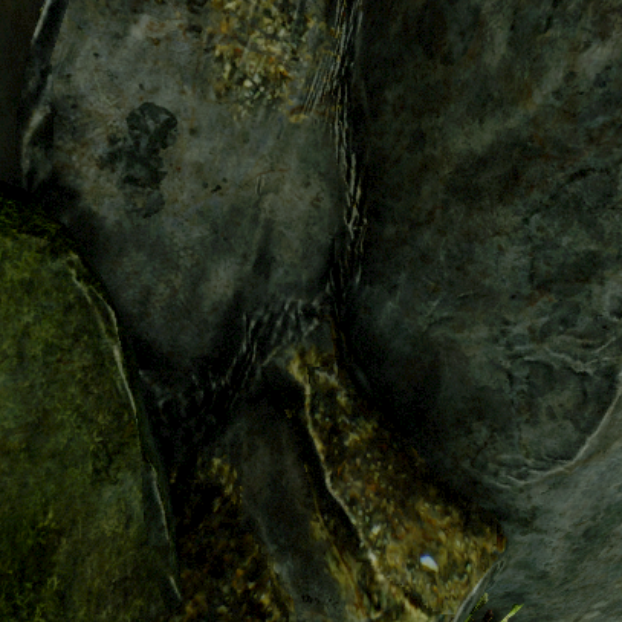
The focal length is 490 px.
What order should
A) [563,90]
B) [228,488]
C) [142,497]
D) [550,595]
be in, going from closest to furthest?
[563,90], [142,497], [228,488], [550,595]

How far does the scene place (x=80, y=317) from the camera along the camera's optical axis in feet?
4.55

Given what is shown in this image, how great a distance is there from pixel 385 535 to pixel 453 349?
63 centimetres

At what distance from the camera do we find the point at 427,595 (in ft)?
4.79

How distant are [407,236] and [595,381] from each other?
722 millimetres

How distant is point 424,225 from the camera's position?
59.0 inches

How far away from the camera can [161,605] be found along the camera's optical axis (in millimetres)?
1504

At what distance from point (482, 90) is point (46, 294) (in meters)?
1.25

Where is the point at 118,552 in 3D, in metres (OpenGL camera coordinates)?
(-0.52, -0.67, -1.44)

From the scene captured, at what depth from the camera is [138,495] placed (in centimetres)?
147

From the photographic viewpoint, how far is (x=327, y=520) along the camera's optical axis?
1524 millimetres

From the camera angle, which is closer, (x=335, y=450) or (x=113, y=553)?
(x=113, y=553)

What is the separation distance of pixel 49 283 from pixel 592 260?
1428 millimetres

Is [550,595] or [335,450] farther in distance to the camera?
[550,595]

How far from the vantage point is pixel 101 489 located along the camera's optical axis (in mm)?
1426

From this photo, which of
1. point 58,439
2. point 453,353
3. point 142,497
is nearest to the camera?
point 58,439

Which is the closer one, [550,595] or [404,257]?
[404,257]

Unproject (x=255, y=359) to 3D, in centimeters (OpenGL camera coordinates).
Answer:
(-18, -17, -173)

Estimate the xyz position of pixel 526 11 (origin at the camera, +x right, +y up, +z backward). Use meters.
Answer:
(0.52, 0.72, -1.11)

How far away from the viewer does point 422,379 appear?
67.9 inches

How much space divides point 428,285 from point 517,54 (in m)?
0.70

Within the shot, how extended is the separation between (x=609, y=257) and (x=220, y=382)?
124cm

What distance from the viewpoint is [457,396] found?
1.64 meters
